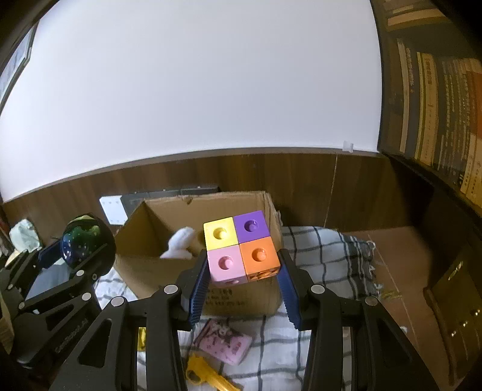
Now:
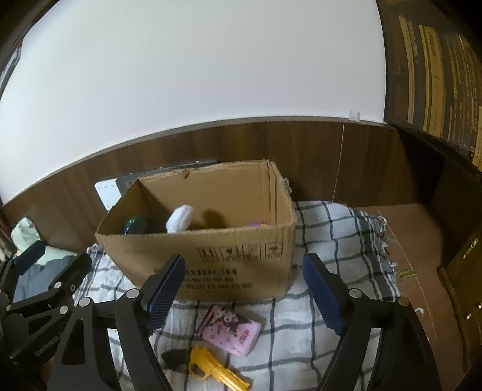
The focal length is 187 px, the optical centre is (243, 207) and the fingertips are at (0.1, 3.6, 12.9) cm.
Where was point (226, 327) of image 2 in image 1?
[221, 339]
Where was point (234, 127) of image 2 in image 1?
[235, 157]
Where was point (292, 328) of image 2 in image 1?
[280, 342]
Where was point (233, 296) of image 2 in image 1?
[228, 312]
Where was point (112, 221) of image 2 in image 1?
[122, 238]
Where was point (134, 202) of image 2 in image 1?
[140, 223]
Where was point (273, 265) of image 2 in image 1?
[264, 286]
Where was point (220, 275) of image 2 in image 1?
[217, 294]
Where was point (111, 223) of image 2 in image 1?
[120, 239]
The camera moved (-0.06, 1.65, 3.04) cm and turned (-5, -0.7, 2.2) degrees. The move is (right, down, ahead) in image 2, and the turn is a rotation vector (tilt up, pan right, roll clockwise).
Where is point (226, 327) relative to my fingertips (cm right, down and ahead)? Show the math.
In image 1: (221, 339)
Lens distortion: too large to triangulate
Depth ≈ 20.0 cm
Right of the camera ≈ -2.1 cm
Down from the camera ≈ 15.3 cm
From the fingertips = (right, down, depth) - fingertips = (-2.1, 15.3, 20.0) - (0.1, 3.6, 12.9) = (-2.2, 11.7, 7.1) cm
If I closed now, would that point be between the fingertips? no
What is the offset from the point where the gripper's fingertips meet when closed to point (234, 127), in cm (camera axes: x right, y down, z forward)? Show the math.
In image 1: (235, 157)
Lens distortion: too large to triangulate
Depth ≈ 30.6 cm
Right of the camera ≈ -1.5 cm
Down from the camera ≈ -14.0 cm
From the fingertips = (right, down, depth) - fingertips = (-1.5, -14.0, 30.6) - (0.1, 3.6, 12.9) = (-1.6, -17.6, 17.7) cm
If I closed now, would that point be between the fingertips? no
